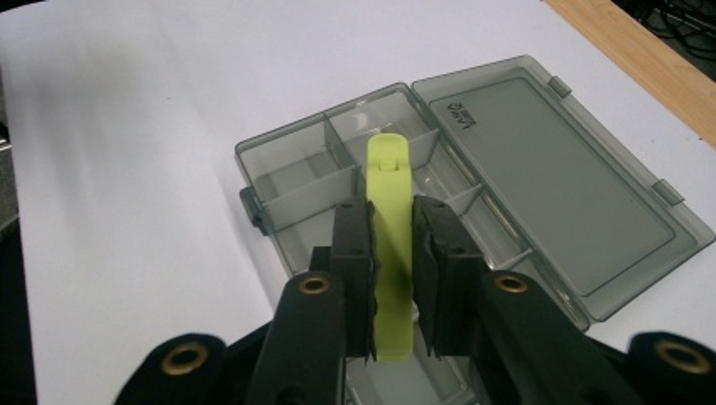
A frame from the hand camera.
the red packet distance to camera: red packet not visible
